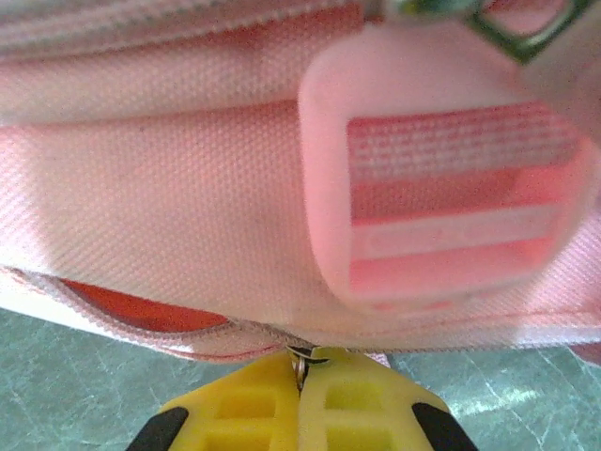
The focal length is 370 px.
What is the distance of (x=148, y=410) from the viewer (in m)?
0.12

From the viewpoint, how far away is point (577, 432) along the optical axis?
0.11 m

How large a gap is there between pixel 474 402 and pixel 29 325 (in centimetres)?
15.1

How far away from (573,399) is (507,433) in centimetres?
2.2

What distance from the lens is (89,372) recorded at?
12.6cm

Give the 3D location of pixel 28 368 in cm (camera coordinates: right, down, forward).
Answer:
(-9.4, 5.0, 12.8)

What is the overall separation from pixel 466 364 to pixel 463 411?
14mm

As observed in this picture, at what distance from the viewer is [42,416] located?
0.13 meters

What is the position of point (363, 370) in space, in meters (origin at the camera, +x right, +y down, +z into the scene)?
(0.013, 0.028, 0.072)

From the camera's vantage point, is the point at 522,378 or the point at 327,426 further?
the point at 522,378

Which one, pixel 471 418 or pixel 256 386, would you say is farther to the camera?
pixel 471 418

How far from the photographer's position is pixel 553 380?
4.39 inches

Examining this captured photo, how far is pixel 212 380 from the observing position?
0.12 meters

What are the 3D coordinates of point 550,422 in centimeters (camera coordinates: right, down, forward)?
(7.8, 6.0, 11.1)

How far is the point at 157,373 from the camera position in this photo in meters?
0.12

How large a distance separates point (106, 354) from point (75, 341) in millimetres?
12

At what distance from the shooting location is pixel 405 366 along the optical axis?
0.12 metres

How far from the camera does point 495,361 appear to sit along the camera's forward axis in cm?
11.3

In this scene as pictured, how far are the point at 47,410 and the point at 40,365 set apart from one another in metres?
0.02
